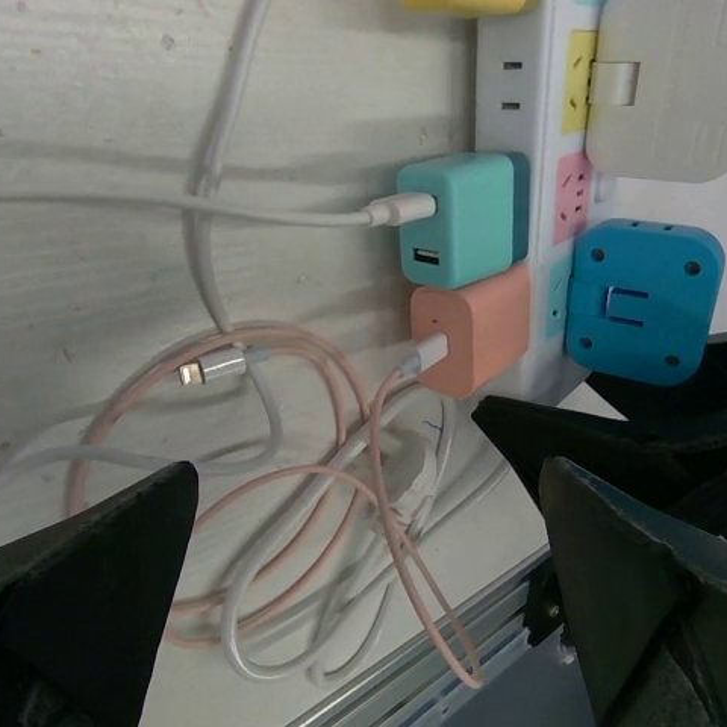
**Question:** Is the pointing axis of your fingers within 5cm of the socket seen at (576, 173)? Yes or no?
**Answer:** no

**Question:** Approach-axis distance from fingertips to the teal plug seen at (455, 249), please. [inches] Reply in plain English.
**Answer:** Moving straight along its axis, the tool tip reaches the level of the teal plug seen at (455, 249) after 3.2in.

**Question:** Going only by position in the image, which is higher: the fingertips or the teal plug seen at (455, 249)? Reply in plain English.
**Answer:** In the image, the teal plug seen at (455, 249) appears higher than the fingertips.

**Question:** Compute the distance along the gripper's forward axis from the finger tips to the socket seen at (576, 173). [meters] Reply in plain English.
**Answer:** Counting only the direction the gripper points, the socket seen at (576, 173) is ahead of the jaw tips by 0.130m.

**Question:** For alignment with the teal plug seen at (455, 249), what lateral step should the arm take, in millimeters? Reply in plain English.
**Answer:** I need to move sideways to line up with the teal plug seen at (455, 249), and the move is 27mm to the right.

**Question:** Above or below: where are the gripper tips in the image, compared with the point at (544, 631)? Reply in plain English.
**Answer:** The gripper tips appear above the point at (544, 631) in the image.

